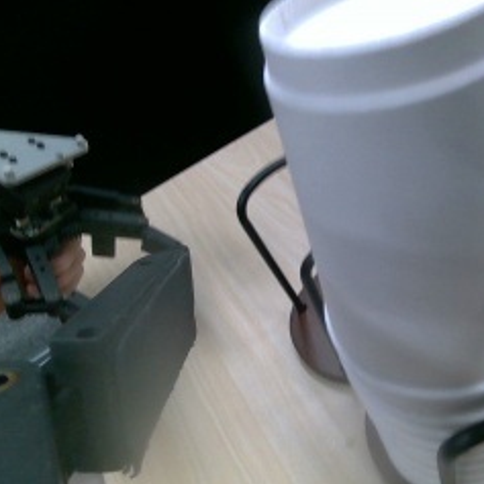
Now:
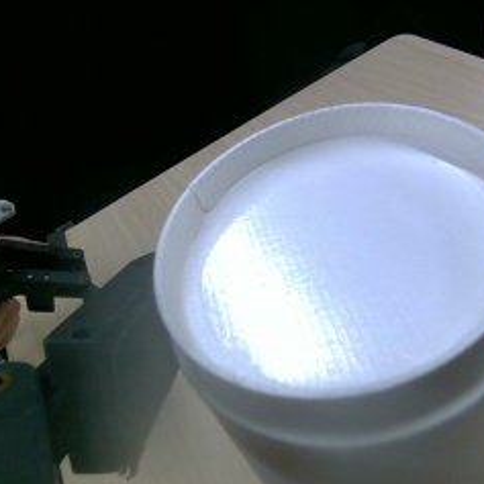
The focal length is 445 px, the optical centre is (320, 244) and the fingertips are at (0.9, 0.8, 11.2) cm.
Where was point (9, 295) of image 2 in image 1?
[79, 231]
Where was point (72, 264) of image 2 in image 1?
[131, 208]
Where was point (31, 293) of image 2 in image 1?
[97, 233]
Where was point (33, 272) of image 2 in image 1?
[99, 212]
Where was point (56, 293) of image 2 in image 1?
[118, 233]
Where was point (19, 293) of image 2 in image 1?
[87, 231]
